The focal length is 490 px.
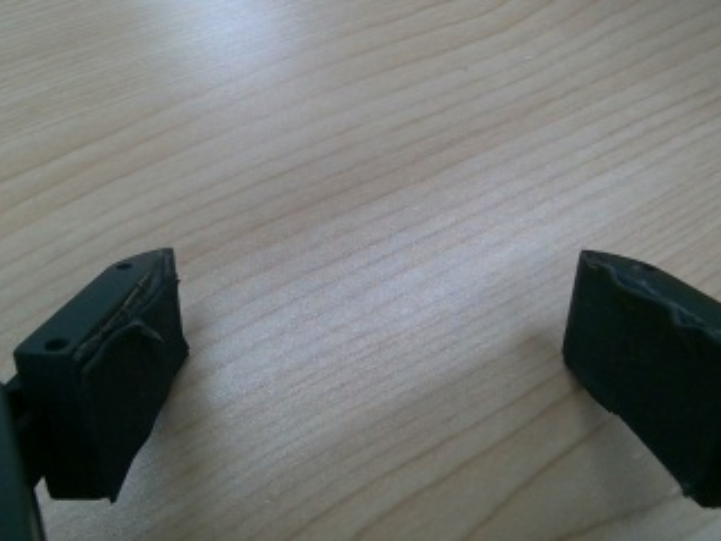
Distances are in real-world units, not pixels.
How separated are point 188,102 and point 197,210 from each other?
35mm

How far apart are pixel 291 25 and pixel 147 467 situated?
4.92 inches

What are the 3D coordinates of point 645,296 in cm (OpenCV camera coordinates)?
(4.1, 0.4, 7.4)

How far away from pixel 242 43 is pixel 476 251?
0.09 meters

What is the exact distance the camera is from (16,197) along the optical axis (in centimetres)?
11.3

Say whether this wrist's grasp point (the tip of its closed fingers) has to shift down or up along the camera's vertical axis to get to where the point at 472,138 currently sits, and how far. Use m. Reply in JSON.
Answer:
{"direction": "up", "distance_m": 0.036}

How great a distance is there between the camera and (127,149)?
0.12 meters

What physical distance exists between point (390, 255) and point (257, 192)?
0.04 m

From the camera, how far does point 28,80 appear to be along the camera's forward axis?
130mm

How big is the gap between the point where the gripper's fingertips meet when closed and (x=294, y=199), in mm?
27

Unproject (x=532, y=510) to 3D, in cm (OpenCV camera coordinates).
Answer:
(3.1, 4.3, 9.0)

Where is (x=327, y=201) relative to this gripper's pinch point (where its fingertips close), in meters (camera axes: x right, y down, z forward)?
(-0.010, -0.019, 0.006)

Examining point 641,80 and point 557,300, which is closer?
point 557,300

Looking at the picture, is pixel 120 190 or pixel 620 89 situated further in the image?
pixel 620 89

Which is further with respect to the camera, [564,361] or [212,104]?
[212,104]

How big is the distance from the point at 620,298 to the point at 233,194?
0.08 metres

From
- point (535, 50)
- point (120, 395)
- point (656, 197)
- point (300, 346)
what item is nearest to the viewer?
point (120, 395)

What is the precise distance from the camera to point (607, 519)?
0.297ft

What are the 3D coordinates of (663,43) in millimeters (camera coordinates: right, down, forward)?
(88, -66, 149)

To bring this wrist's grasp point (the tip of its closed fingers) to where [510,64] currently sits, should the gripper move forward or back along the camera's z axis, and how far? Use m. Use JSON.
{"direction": "forward", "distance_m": 0.030}

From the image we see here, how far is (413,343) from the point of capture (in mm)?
103

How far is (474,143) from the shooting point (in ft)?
0.42

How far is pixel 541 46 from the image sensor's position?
0.15 metres

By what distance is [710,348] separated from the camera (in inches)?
2.52

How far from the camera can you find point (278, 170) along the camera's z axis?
0.12 metres

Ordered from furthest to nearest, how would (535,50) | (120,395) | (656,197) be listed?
1. (535,50)
2. (656,197)
3. (120,395)

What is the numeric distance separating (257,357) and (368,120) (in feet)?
0.23
